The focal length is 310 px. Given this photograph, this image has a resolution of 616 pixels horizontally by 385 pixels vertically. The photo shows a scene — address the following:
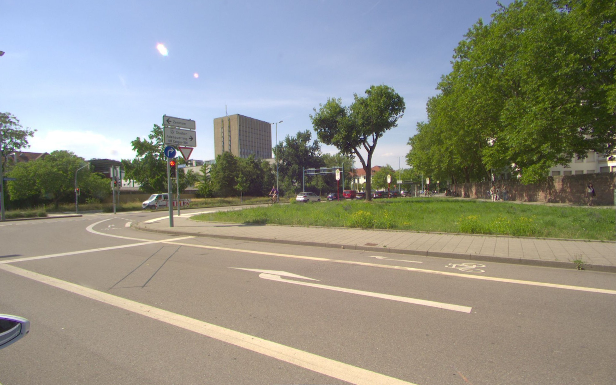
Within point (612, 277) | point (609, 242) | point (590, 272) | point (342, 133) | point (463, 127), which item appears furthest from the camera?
point (463, 127)

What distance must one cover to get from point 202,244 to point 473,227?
8.98 metres

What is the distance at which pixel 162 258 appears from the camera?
8.08 m

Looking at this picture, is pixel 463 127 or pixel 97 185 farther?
pixel 97 185

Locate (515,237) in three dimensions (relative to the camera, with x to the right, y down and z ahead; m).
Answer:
(6.25, 1.14, 9.52)

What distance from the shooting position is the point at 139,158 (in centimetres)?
5567

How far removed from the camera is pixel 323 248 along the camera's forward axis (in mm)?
9570

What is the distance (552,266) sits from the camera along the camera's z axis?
6.74m

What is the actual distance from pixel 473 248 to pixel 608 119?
69.8 ft

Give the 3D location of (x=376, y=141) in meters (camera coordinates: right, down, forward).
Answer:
(6.33, -5.07, 29.19)

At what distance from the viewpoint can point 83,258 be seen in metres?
8.20

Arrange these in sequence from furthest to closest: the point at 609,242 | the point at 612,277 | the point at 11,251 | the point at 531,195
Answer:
the point at 531,195 → the point at 11,251 → the point at 609,242 → the point at 612,277

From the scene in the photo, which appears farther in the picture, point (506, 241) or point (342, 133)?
point (342, 133)

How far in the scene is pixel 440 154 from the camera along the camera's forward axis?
42761mm

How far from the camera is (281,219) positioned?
623 inches

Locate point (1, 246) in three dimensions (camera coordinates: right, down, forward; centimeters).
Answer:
(-1012, 153, 1040)

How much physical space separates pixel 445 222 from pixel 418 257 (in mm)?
5207

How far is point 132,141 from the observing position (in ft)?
182

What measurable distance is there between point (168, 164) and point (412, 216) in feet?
178

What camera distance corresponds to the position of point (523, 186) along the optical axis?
1294 inches

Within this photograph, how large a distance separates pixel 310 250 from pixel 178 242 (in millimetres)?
4923

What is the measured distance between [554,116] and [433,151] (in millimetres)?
20266

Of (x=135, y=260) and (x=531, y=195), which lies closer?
(x=135, y=260)
